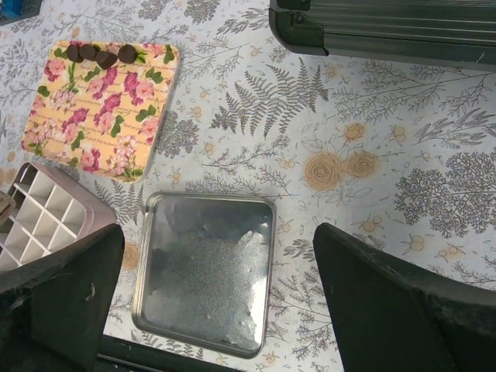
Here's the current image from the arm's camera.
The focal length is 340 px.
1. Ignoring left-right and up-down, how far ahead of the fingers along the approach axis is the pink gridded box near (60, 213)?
approx. 20.6 centimeters
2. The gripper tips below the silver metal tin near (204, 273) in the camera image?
nope
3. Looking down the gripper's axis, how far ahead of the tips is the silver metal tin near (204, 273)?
approx. 11.0 centimeters
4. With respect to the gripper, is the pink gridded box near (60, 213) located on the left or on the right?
left
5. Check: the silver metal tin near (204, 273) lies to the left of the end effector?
yep
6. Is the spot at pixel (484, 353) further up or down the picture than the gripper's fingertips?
down
